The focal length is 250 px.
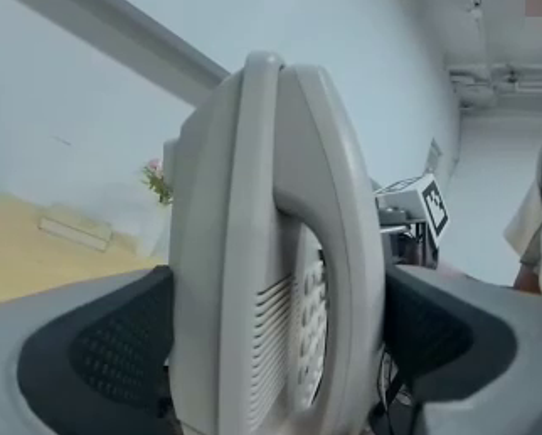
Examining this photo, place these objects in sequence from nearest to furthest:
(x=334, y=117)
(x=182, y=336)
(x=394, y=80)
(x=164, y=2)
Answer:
(x=334, y=117), (x=182, y=336), (x=164, y=2), (x=394, y=80)

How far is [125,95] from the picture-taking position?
2.611 feet

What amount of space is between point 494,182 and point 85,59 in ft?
11.23

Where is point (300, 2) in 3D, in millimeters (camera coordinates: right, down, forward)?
(123, -944, 862)

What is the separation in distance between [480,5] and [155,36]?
2117 mm

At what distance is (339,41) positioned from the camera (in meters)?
1.06

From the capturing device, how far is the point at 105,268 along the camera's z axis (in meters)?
0.71

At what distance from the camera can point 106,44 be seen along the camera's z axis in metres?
0.69

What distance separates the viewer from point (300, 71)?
0.09 meters

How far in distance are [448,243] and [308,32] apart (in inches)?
102.36

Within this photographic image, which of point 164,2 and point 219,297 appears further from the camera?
point 164,2

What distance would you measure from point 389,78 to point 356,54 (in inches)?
16.00

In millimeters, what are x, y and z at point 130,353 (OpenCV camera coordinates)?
(-52, 53, 90)

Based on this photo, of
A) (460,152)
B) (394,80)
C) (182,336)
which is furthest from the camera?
(460,152)

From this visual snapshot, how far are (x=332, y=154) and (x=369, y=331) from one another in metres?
0.07

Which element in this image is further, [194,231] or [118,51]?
[118,51]

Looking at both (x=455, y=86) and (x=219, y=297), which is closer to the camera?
(x=219, y=297)

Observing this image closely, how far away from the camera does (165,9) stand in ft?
2.02

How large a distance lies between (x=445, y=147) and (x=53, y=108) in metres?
3.11

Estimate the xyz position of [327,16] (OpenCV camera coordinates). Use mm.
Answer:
(273, -968, 963)

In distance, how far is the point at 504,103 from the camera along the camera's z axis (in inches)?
80.19

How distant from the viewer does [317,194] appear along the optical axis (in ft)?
0.30

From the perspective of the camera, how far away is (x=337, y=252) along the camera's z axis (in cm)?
9.1
